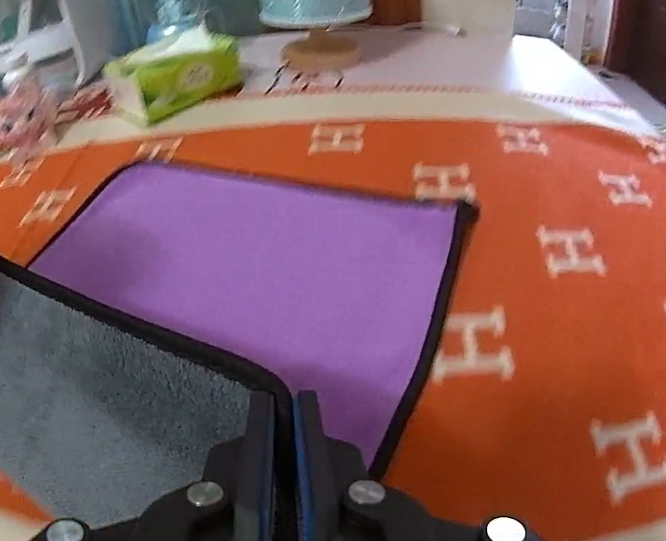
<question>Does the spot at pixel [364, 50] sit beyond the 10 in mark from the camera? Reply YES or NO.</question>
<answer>YES.</answer>
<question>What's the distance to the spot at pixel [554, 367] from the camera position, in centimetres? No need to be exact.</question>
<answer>23 cm.</answer>
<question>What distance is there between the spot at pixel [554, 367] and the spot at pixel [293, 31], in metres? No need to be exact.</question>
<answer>0.68 m.</answer>
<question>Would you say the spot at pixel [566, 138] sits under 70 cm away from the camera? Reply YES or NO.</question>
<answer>YES.</answer>
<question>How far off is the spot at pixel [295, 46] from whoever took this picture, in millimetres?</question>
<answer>538 mm.</answer>
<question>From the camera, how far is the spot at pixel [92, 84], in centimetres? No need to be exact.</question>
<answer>58 cm.</answer>
